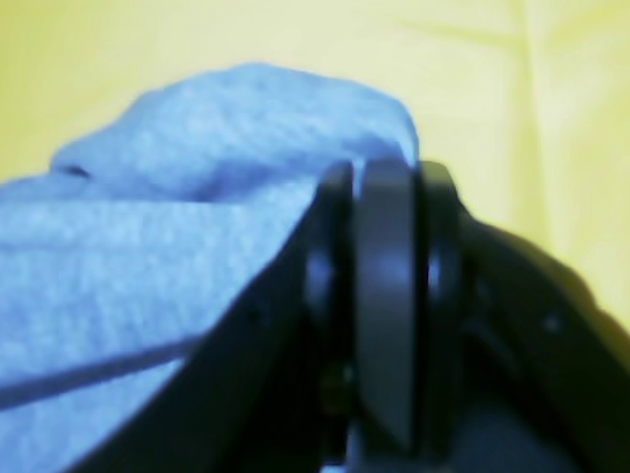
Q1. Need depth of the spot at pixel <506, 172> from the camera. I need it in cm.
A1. 27.6cm

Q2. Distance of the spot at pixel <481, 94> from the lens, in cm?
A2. 29.1cm

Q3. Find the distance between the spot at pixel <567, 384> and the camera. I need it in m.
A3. 0.070m

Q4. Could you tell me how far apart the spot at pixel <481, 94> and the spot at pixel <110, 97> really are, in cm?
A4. 16.4cm

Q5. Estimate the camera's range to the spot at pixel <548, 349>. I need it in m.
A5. 0.076m

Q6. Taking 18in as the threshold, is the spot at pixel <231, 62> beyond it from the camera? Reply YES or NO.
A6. NO

